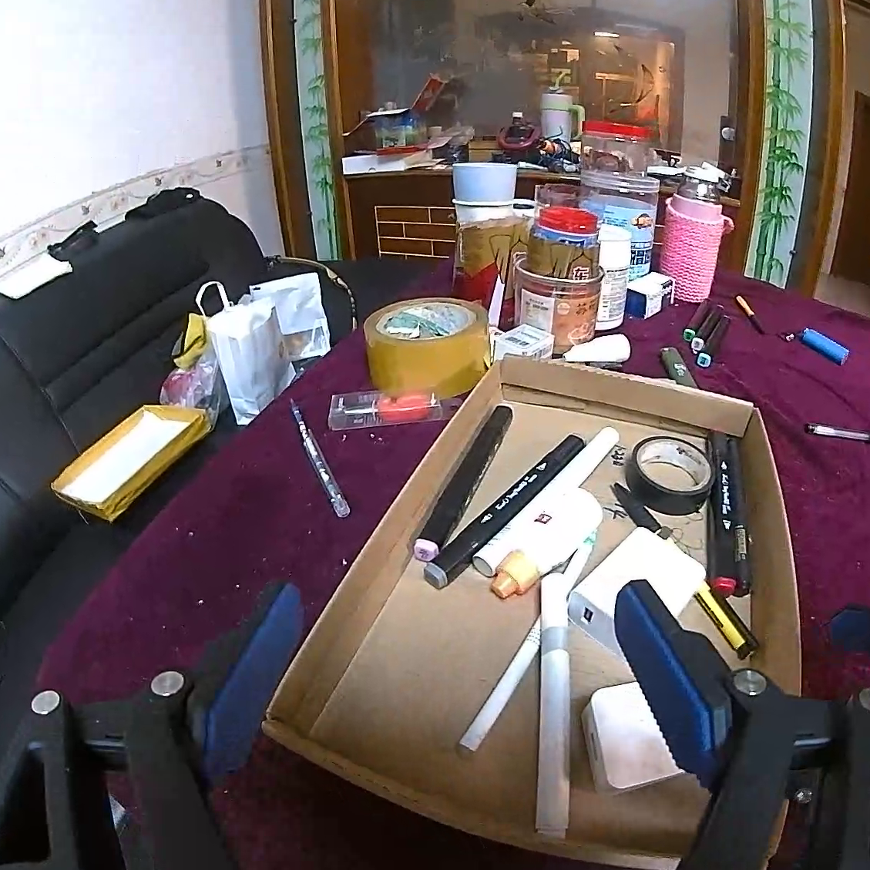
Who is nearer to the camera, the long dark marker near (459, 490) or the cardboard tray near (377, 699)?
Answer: Going with the cardboard tray.
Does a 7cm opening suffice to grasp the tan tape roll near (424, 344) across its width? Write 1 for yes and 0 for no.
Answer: 0
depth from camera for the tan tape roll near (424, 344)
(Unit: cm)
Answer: 36.4cm from the camera.
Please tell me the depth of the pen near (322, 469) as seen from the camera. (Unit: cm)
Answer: I'd estimate 31.4cm.
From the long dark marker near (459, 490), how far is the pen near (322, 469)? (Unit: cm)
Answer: Looks like 9.8cm.
